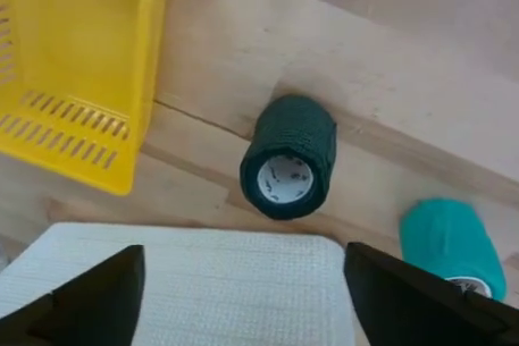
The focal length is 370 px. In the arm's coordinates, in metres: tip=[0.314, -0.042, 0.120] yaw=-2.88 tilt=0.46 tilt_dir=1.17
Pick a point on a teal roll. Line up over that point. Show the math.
Teal roll: pixel (450, 245)
Where the gripper would land: (294, 127)
Offset right in the picture ≈ 0.093 m
Offset up in the picture ≈ -0.064 m
Picture right, in the arm's axes = (cos(yaw), sin(yaw)) = (cos(-2.88), sin(-2.88)) = (-0.966, -0.259)
Picture up, in the arm's axes = (-sin(yaw), cos(yaw)) = (0.259, -0.966)
Move = offset right × picture right + offset up × picture up = 0.093 × (-0.966, -0.259) + (-0.064) × (0.259, -0.966) = (-0.106, 0.038) m
New position = tip + move = (0.314, -0.042) + (-0.106, 0.038) = (0.208, -0.004) m
Distance to move = √((-0.106)² + 0.038²) = 0.113 m
Lined up already (within 0.02 m)? 0.113 ≥ 0.02, so no
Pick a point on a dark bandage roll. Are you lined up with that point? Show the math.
Dark bandage roll: pixel (287, 170)
Where the gripper would land: (294, 127)
Offset right in the picture ≈ 0.000 m
Offset up in the picture ≈ -0.026 m
Picture right, in the arm's axes = (cos(yaw), sin(yaw)) = (cos(-2.88), sin(-2.88)) = (-0.966, -0.259)
Picture up, in the arm's axes = (-sin(yaw), cos(yaw)) = (0.259, -0.966)
Move = offset right × picture right + offset up × picture up = 0.000 × (-0.966, -0.259) + (-0.026) × (0.259, -0.966) = (-0.007, 0.025) m
New position = tip + move = (0.314, -0.042) + (-0.007, 0.025) = (0.307, -0.017) m
Distance to move = √((-0.007)² + 0.025²) = 0.026 m
Lined up (within 0.02 m)? 0.026 ≥ 0.02, so no
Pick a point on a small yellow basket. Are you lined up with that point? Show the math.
Small yellow basket: pixel (38, 78)
Where the gripper would land: (294, 127)
Offset right in the picture ≈ -0.170 m
Offset up in the picture ≈ -0.011 m (as if seen from straight overhead; perspective puts the point's pixel above the landing spot)
Picture right, in the arm's axes = (cos(yaw), sin(yaw)) = (cos(-2.88), sin(-2.88)) = (-0.966, -0.259)
Picture up, in the arm's axes = (-sin(yaw), cos(yaw)) = (0.259, -0.966)
Move = offset right × picture right + offset up × picture up = -0.170 × (-0.966, -0.259) + (-0.011) × (0.259, -0.966) = (0.161, 0.055) m
New position = tip + move = (0.314, -0.042) + (0.161, 0.055) = (0.475, 0.013) m
Distance to move = √(0.161² + 0.055²) = 0.170 m
Lined up (within 0.02 m)? 0.170 ≥ 0.02, so no
